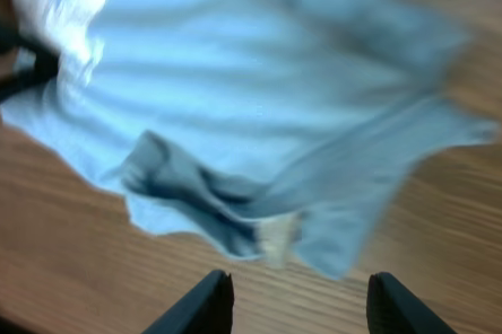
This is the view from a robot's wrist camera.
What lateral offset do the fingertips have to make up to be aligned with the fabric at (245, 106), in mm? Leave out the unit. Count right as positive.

-30

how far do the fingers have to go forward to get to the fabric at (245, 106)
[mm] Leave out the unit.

122

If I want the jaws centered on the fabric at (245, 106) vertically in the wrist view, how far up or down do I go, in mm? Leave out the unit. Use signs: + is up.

12

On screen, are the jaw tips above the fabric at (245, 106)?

no

